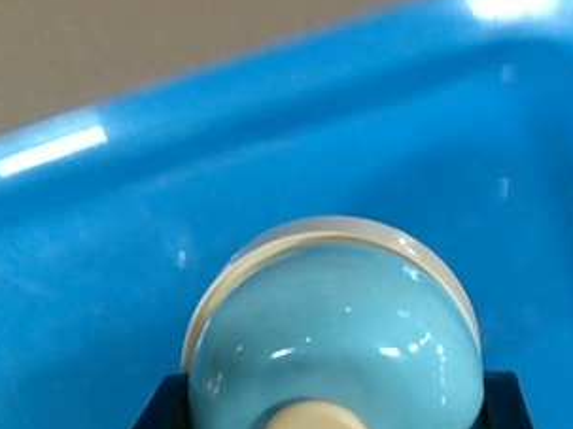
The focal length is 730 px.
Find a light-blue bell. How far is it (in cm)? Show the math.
Location: (335, 384)
Edges: (192, 410), (480, 358)
Apparent span = sqrt((480 - 192)**2 + (410 - 358)**2) = 293 px
Physical span ~ 5.4 cm
Distance from the camera = focal length * physical span / apparent span = 730 * 5.4 / 293 = 13.5 cm
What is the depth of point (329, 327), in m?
0.126
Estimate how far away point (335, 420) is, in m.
0.120
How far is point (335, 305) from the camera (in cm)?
12.9
